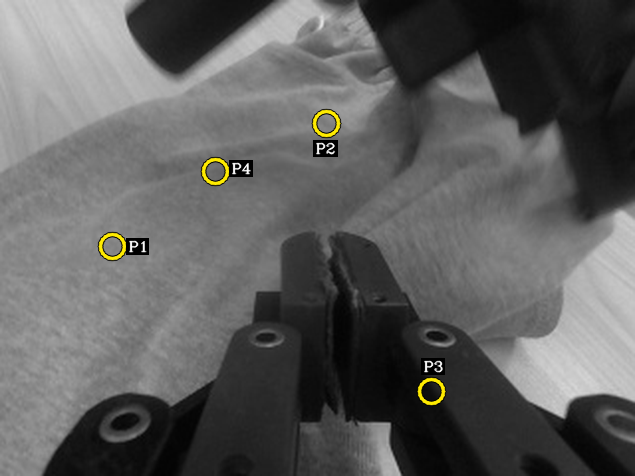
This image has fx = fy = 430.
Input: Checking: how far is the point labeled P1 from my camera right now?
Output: about 6.4 inches
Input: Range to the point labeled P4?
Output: about 7.4 inches
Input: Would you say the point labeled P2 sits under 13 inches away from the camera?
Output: yes
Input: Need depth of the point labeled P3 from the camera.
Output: about 2.4 inches
